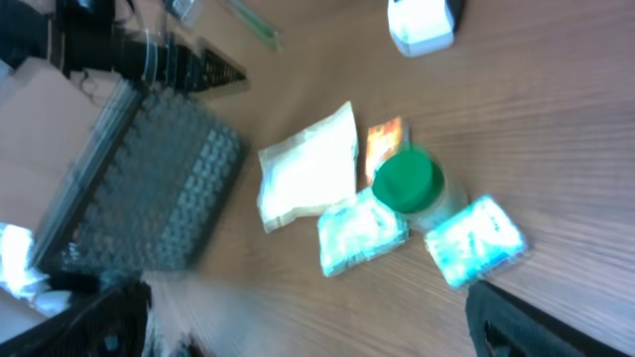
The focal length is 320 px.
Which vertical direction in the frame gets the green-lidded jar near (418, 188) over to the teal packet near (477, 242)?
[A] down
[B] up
[A]
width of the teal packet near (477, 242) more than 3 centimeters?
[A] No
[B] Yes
[B]
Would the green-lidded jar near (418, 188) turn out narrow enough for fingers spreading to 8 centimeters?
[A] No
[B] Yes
[B]
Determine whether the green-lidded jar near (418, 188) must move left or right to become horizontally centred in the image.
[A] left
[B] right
[A]
